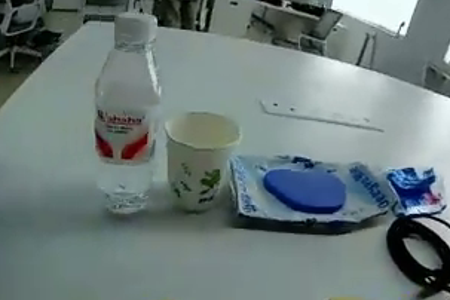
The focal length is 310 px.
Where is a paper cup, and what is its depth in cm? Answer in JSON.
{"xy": [201, 161], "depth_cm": 26.2}
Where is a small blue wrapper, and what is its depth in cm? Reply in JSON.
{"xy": [415, 187], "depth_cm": 43.1}
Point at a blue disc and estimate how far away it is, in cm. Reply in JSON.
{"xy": [302, 189], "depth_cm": 36.3}
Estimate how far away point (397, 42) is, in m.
3.10
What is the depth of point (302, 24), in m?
3.47
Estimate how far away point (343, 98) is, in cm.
75.4
